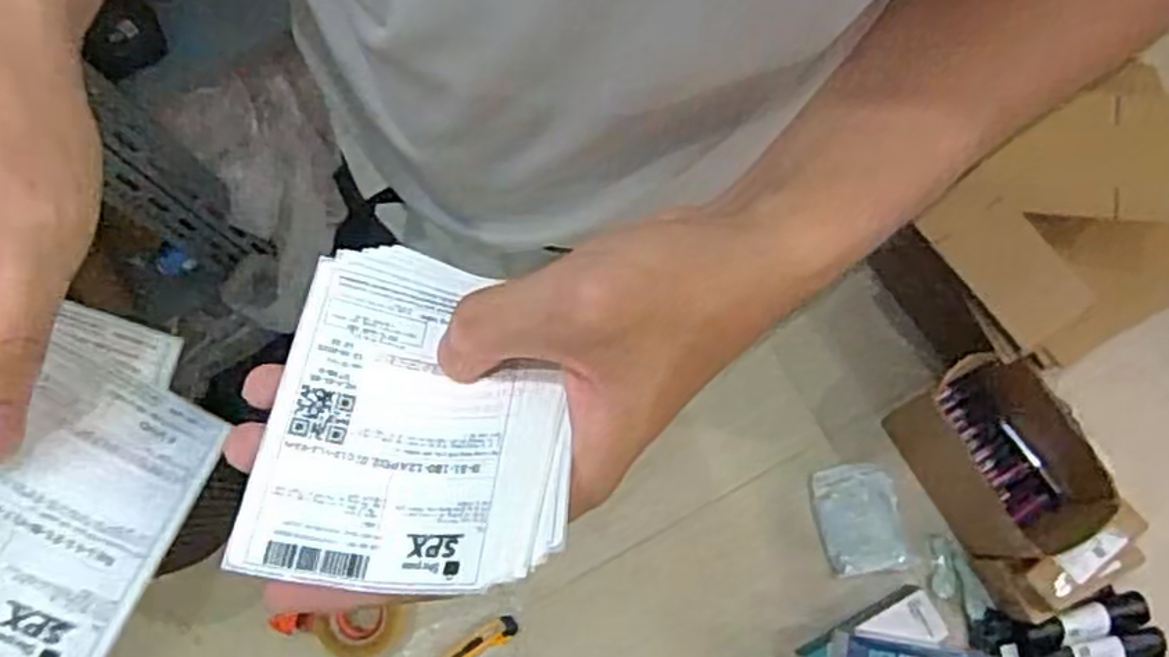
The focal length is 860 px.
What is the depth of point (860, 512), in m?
1.424
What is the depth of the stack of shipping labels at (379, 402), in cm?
26.7
